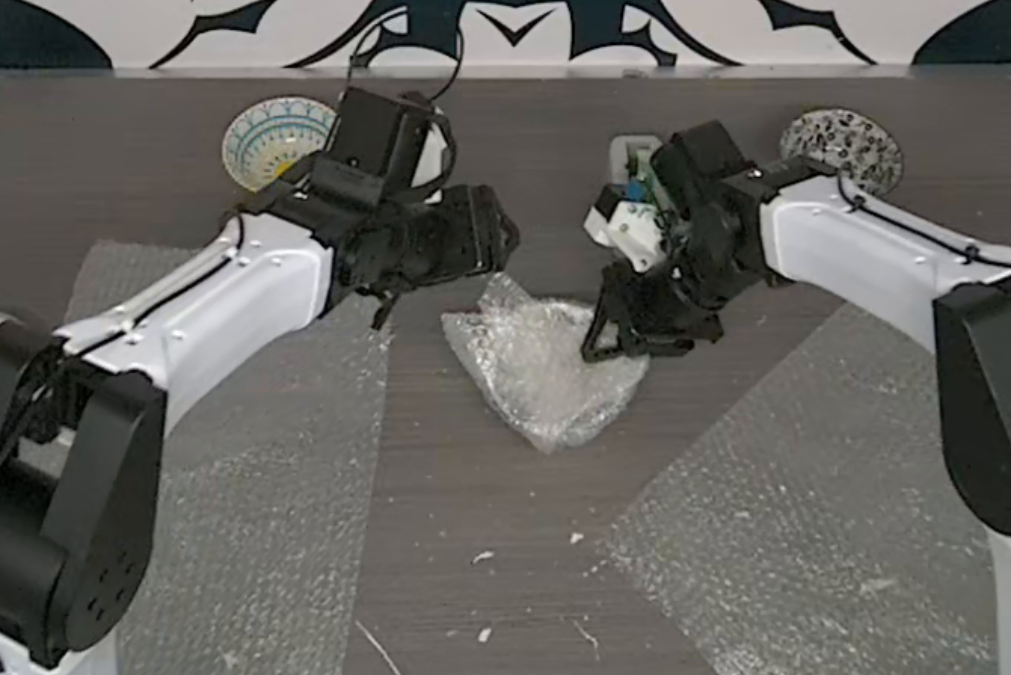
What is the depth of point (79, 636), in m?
0.503
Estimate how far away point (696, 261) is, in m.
0.852
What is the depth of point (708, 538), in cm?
90.3
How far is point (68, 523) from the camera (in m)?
0.494
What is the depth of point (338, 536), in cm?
90.5
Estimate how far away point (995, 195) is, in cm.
113.1
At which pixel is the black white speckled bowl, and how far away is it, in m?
(850, 142), 1.133 m
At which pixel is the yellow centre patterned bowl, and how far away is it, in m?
(264, 139), 1.133 m
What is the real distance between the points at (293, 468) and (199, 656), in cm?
15.9
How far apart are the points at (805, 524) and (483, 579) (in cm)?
26.0
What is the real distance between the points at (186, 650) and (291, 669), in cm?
8.1
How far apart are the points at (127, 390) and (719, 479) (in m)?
0.573
